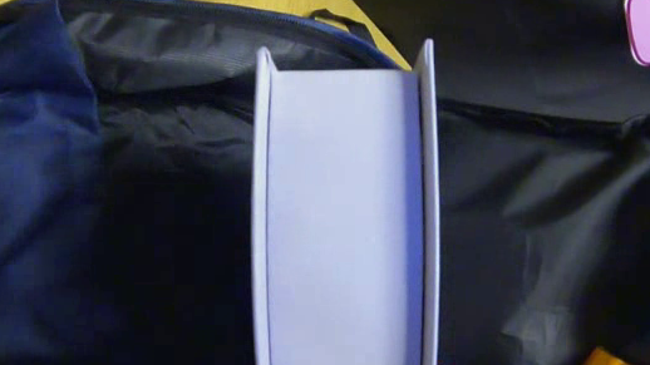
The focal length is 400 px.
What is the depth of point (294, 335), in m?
0.087
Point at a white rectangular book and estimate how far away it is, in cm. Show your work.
Pixel: (345, 295)
Opposite edges: (254, 308), (438, 308)
Span in the image = 438 − 254 = 184 px
True span ≈ 4.3 cm
Depth = focal length × true span / span in the image = 400 × 4.3 / 184 = 9.3 cm
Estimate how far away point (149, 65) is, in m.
0.150
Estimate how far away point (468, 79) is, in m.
0.600
